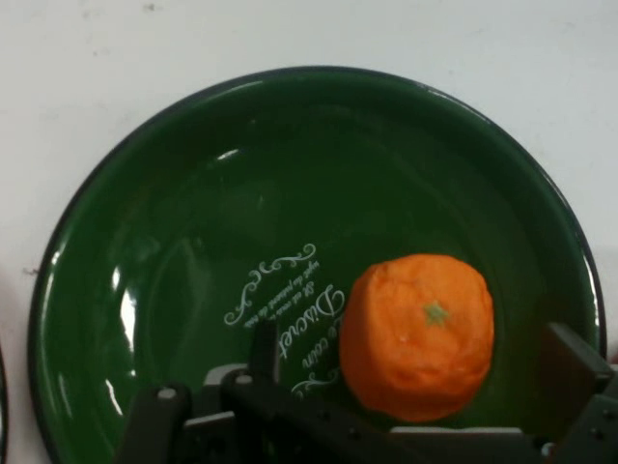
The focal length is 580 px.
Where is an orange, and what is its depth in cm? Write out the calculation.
Position in the image: (417, 334)
Edges: (340, 335), (493, 341)
Apparent size = sqrt((493 - 340)^2 + (341 - 335)^2) = 153 px
Physical size ≈ 5.9 cm
Distance = focal length * physical size / apparent size = 580 * 5.9 / 153 = 22.4 cm
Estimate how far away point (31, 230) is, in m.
0.280
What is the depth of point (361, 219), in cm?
27.1
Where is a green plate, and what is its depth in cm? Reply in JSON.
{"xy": [193, 193], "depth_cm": 27.4}
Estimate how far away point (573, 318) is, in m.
0.233
